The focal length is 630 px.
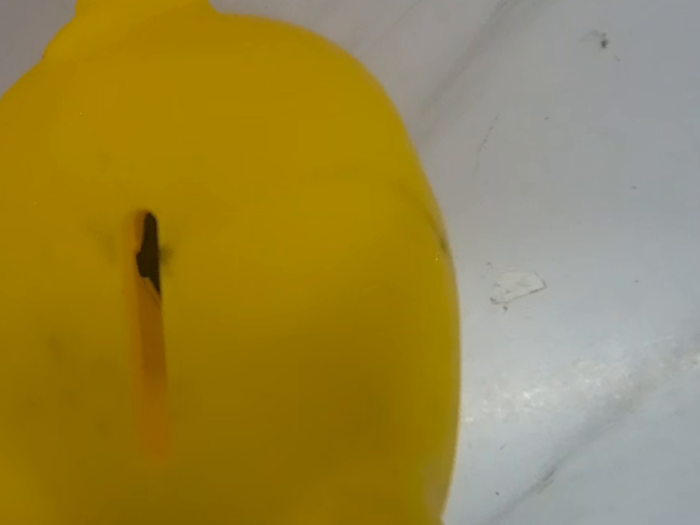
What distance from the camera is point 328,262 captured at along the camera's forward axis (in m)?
0.083

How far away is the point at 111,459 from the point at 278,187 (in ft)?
0.129

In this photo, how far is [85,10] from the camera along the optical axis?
3.65 inches

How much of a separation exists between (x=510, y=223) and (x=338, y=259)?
109mm

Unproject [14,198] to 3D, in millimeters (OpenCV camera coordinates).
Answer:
(-46, -8, 79)

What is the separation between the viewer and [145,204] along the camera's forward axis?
7.9cm

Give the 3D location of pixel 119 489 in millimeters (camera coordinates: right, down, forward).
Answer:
(-29, 27, 77)

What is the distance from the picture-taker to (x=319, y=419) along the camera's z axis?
0.272 feet

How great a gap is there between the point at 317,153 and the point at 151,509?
0.158 ft

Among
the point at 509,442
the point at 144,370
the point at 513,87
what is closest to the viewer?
the point at 144,370

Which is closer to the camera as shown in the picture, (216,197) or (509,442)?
(216,197)

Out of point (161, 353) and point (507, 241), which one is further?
point (507, 241)

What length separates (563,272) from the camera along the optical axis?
188mm

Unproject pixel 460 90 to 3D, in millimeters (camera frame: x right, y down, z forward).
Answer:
(26, -42, 175)

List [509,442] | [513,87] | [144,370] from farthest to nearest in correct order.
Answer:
[509,442] → [513,87] → [144,370]

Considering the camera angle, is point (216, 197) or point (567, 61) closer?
point (216, 197)

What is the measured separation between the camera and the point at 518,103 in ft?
0.583

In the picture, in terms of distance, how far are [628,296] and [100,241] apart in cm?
15.2

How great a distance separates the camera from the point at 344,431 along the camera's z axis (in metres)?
0.084

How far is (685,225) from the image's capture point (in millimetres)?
188

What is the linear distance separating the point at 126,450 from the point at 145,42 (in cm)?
5.4

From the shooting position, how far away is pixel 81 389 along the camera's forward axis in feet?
0.251

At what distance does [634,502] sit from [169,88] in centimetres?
17.5
